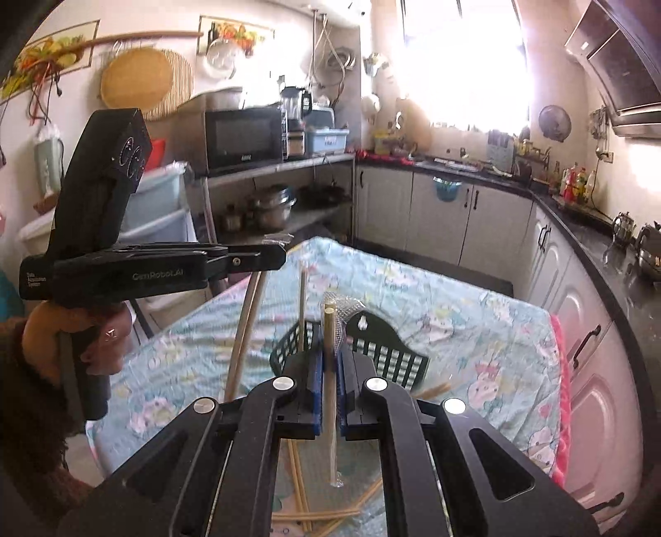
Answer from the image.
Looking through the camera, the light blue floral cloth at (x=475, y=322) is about 46.6 centimeters away.
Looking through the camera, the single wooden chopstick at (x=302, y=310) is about 32.2 centimeters away.
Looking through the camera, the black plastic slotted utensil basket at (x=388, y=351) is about 29.0 centimeters away.
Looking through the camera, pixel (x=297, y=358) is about 9.8 centimeters away.
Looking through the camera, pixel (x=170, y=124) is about 90.0 centimeters away.
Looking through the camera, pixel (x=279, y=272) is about 67.2 centimeters away.
